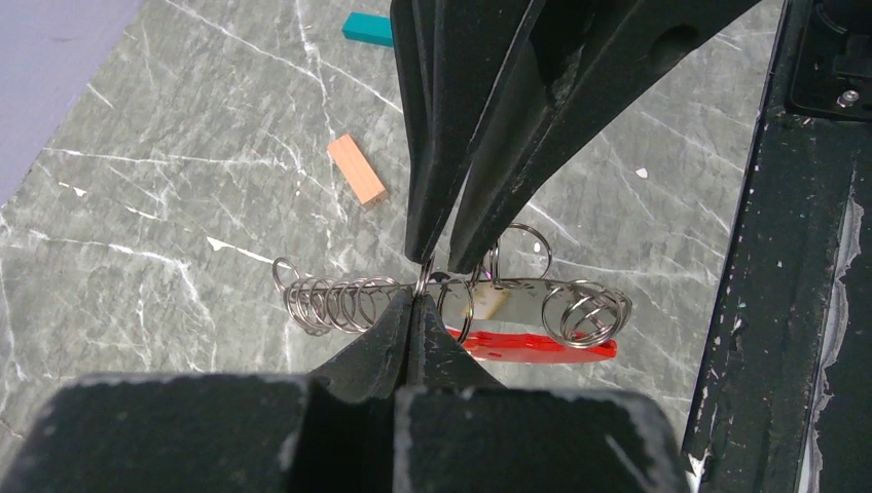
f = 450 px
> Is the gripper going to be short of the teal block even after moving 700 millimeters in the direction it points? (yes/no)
No
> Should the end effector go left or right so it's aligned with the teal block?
Left
